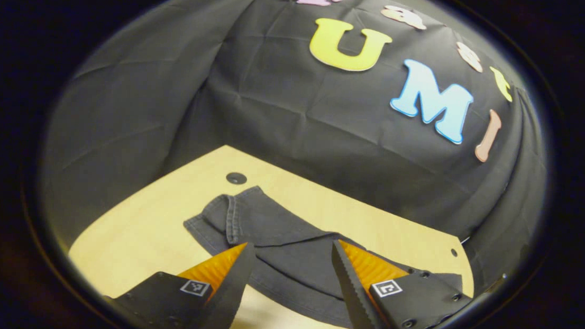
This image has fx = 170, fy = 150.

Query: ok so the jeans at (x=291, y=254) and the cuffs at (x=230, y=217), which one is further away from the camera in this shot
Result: The cuffs.
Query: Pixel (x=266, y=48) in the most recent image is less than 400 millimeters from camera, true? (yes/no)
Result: No.
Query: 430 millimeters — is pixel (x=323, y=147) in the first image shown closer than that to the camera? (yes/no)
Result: No.
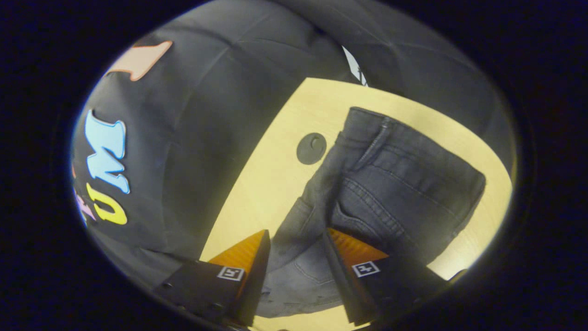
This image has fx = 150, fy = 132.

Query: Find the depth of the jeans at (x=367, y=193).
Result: 142 millimeters, roughly.
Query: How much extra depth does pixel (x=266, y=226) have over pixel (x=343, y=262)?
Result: My estimate is 177 millimeters.
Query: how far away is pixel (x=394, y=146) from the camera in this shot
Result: About 133 millimeters.
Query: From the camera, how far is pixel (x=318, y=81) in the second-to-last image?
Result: 604 millimeters.
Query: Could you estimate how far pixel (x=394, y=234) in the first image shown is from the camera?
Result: The camera is 415 millimeters from pixel (x=394, y=234) in the first image shown.
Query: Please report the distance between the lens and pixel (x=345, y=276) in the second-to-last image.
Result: It's roughly 83 millimeters from the lens.
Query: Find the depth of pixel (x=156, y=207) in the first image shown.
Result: It's roughly 262 millimeters from the lens.
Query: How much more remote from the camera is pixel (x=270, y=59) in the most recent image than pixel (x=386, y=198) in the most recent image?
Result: by 186 millimeters
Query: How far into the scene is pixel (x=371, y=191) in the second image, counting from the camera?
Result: Somewhere near 140 millimeters.
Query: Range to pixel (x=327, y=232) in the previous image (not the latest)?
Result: About 351 millimeters from the camera.
